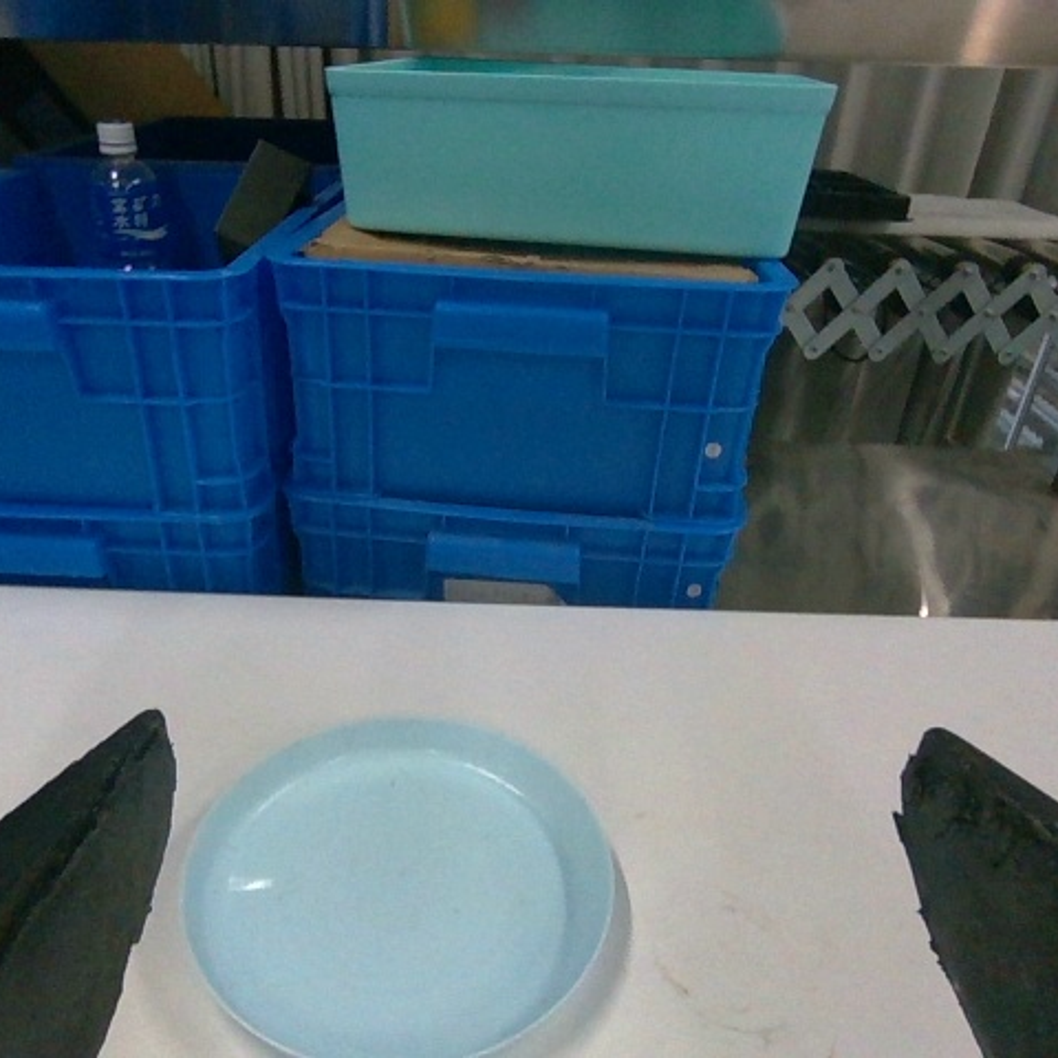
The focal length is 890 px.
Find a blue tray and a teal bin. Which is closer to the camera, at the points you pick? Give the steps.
Blue tray: at (402, 911), depth ≈ 37.5 cm
Teal bin: at (576, 150), depth ≈ 54.7 cm
Depths: 37.5 < 54.7
Closer: blue tray
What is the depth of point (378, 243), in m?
0.582
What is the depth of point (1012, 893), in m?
0.082
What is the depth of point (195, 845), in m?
0.391
